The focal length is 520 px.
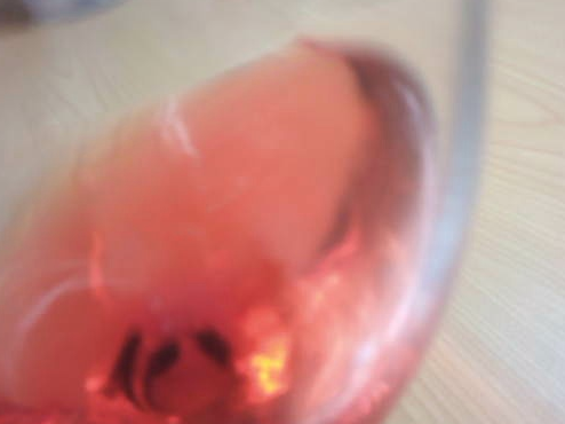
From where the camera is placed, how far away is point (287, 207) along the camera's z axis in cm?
29.0

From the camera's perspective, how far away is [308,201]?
0.289m

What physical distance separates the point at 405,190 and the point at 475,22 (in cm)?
19.6

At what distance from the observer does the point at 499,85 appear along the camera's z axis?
1.054 ft

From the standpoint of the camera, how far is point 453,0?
16.96 inches

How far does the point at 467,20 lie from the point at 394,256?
247 millimetres

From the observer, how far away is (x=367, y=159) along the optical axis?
0.302m

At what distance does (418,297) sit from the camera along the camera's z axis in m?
0.220

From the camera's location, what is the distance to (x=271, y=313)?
0.237 m

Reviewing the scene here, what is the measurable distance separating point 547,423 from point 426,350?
0.047 meters

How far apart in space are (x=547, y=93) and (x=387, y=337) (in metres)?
0.188

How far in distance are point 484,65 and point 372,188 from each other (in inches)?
5.32

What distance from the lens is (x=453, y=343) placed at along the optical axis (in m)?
0.195

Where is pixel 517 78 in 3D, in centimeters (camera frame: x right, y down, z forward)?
(14.7, -8.3, 32.1)

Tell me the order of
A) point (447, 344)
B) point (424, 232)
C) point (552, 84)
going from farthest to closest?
point (552, 84) → point (424, 232) → point (447, 344)

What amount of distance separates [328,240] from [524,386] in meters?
0.114

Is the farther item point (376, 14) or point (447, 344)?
point (376, 14)

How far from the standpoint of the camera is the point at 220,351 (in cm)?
23.0

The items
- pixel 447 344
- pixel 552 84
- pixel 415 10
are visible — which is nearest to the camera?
pixel 447 344

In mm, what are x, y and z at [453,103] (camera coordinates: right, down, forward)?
(106, -67, 320)

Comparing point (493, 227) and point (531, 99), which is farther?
point (531, 99)

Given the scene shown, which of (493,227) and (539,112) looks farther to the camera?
(539,112)

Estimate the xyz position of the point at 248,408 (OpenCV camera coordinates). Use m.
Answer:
(-0.013, 0.077, 0.206)
